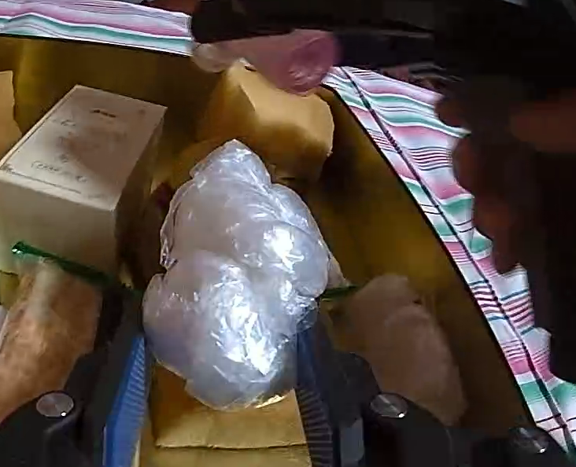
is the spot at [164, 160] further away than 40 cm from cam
No.
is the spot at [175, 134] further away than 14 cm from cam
Yes.
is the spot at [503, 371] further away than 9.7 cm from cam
Yes.
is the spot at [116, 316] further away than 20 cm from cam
No.
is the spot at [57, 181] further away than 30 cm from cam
No.
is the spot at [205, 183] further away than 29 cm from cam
No.
